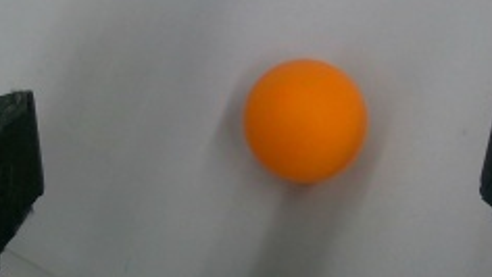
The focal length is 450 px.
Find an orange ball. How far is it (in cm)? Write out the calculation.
Position in the image: (305, 105)
Opposite edges: (262, 77), (349, 163)
Span in pixels = sqrt((349 - 262)**2 + (163 - 77)**2) = 122 px
Physical span ~ 3.7 cm
Distance from the camera = focal length * physical span / span in pixels = 450 * 3.7 / 122 = 13.6 cm
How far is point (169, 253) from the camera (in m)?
0.17
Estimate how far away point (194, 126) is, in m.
0.17
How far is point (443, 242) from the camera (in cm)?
15.0
